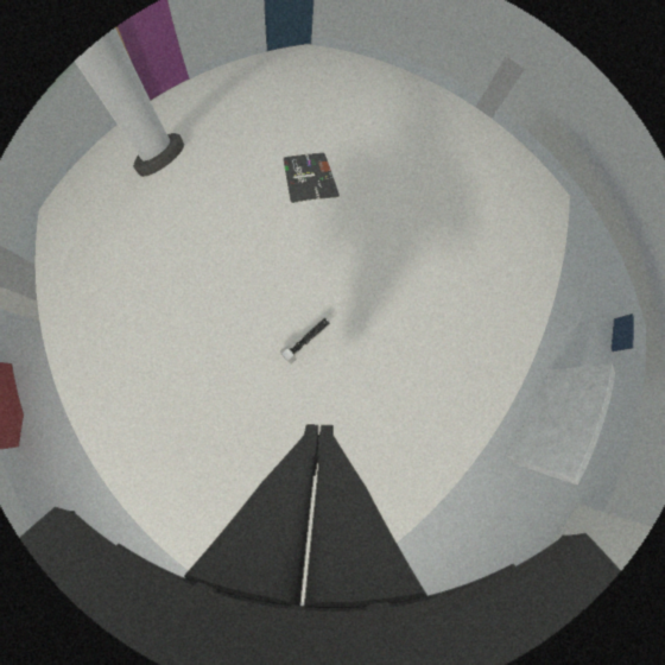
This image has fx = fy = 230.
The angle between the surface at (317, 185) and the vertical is 90 degrees.
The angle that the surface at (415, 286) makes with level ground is 0 degrees.
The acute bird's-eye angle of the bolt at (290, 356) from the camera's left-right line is 42 degrees.
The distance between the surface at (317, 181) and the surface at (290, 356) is 0.197 m.
